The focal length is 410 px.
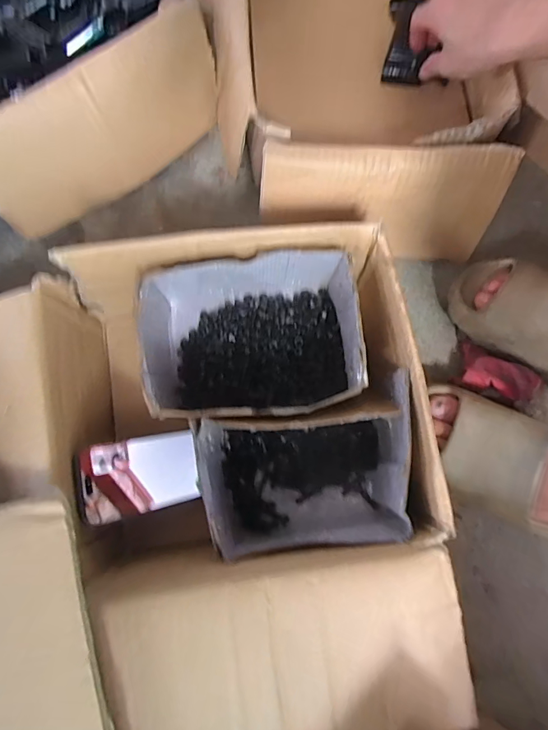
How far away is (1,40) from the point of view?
0.44 meters

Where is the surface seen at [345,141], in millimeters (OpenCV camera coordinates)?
(88, -274, 506)

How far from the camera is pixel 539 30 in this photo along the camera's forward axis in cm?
35.3

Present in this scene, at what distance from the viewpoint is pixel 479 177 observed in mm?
425

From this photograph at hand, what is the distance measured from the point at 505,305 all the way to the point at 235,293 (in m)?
0.31

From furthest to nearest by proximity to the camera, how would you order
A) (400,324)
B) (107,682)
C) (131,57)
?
(131,57) → (400,324) → (107,682)

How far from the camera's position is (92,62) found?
0.42 m

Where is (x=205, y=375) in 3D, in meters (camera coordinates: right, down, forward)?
(-0.076, 0.012, 0.459)

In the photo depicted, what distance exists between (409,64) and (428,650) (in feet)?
2.01

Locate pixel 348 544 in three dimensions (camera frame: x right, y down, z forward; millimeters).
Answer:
(63, 152, 350)

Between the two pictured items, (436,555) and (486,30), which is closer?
(436,555)

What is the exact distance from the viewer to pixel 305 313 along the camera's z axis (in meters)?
0.48

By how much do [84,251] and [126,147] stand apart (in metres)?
0.19

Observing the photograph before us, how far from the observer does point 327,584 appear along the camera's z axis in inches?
12.80

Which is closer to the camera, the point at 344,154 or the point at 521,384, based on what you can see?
the point at 344,154

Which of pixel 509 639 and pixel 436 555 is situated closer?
pixel 436 555

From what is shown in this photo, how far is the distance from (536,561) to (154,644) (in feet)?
1.37

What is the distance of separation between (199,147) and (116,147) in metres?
0.11

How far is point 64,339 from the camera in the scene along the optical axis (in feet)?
1.32

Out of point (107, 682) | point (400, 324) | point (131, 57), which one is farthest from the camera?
point (131, 57)

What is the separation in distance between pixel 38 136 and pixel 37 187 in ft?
0.18

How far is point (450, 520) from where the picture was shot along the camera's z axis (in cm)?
33.3

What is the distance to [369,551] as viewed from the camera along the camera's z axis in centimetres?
33.7
